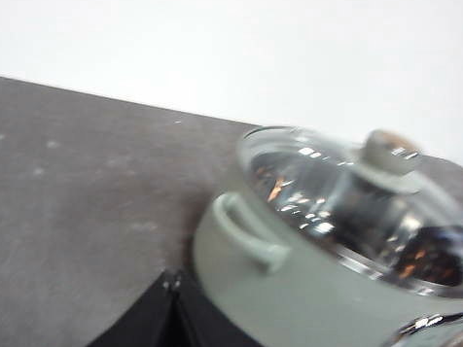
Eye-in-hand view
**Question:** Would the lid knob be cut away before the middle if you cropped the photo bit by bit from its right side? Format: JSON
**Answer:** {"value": "yes"}

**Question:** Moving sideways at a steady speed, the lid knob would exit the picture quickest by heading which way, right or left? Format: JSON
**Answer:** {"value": "right"}

